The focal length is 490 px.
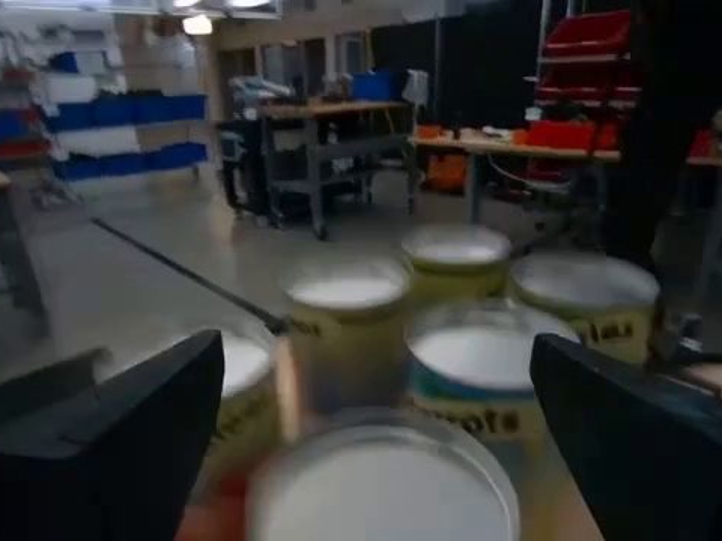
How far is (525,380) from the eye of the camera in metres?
0.17

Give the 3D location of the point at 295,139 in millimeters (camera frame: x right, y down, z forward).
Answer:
(-537, -1074, 3968)

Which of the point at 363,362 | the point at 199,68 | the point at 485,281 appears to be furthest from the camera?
the point at 199,68

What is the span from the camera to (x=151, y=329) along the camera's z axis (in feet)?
8.43

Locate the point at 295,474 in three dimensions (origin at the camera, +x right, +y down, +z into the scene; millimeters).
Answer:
(-19, 58, 136)

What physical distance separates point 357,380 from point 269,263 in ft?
10.79

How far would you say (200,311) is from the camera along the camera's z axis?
2755 mm

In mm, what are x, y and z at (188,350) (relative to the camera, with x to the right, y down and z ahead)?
(-32, 15, 90)

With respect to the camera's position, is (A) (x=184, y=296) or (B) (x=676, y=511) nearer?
(B) (x=676, y=511)

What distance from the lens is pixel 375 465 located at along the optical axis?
0.14 m

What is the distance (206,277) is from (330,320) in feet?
10.36

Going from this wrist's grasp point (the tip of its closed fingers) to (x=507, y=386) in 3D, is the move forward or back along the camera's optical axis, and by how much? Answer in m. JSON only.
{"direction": "forward", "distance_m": 0.058}

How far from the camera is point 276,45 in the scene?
530.0 cm

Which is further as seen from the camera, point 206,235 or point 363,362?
point 206,235

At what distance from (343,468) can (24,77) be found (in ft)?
17.93

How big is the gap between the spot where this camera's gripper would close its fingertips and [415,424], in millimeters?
53

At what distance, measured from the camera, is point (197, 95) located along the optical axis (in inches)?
214.62

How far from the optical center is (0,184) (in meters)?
2.28

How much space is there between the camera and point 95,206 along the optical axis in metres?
4.97

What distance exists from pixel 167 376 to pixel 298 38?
5.88m

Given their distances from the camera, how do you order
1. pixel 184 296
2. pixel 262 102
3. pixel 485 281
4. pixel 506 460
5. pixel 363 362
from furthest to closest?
pixel 262 102
pixel 184 296
pixel 485 281
pixel 363 362
pixel 506 460

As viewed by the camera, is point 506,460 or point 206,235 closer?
point 506,460

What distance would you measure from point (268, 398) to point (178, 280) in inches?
126.40

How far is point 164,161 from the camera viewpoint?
5.37 m

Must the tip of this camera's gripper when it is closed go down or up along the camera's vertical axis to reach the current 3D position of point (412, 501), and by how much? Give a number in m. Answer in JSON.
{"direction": "down", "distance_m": 0.041}

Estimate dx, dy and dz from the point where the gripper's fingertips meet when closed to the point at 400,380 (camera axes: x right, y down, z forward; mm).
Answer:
(14, 38, 147)

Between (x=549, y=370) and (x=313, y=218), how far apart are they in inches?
155.26
